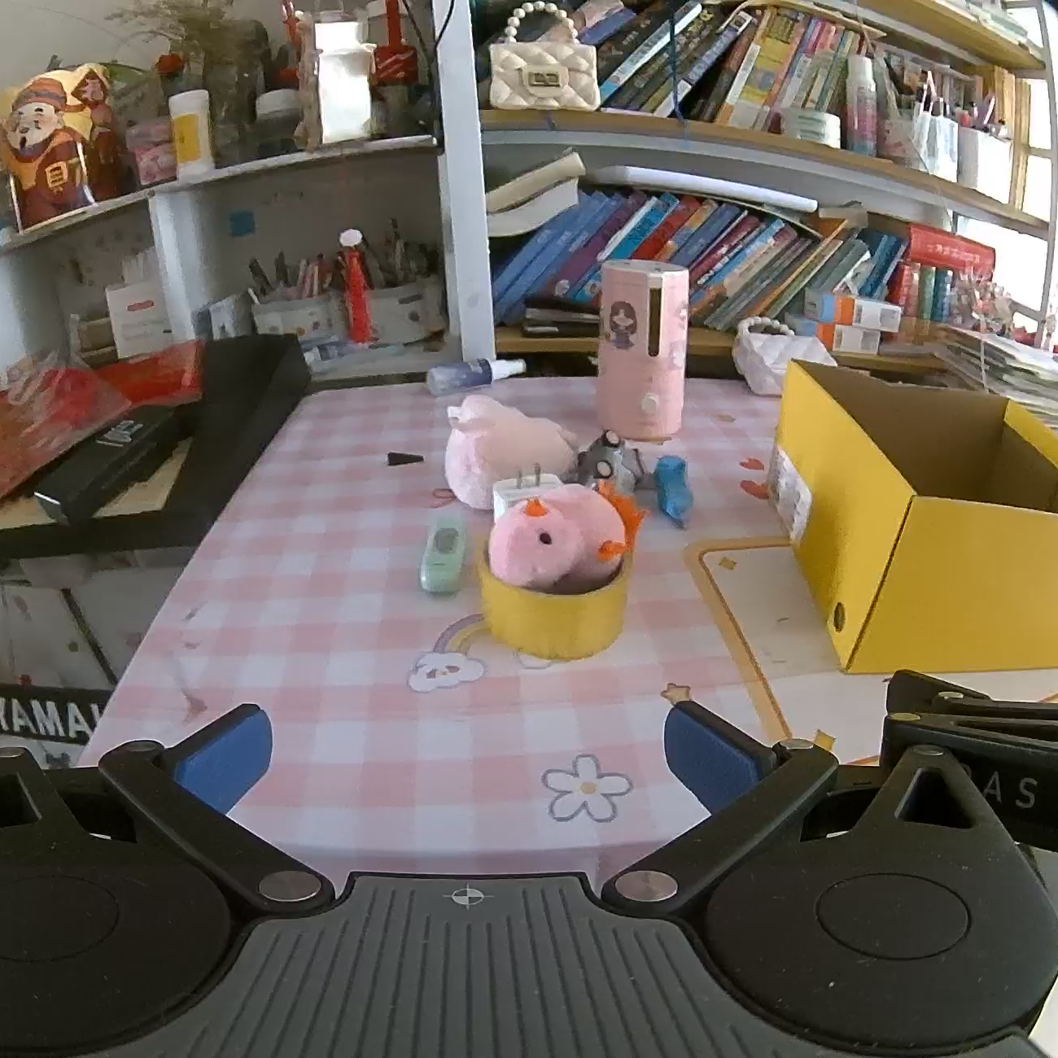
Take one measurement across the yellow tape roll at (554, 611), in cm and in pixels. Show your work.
True size ≈ 8.0 cm
Opposite edges: (481, 603), (624, 611)
Apparent size = √((624 - 481)² + (611 - 603)²) = 143 px
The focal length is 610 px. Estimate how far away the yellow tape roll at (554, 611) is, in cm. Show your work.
Distance = focal length · true size / apparent size = 610 · 8.0 / 143 = 34.1 cm
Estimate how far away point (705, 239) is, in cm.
68.8
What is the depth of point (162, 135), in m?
0.60
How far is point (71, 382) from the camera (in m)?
0.65
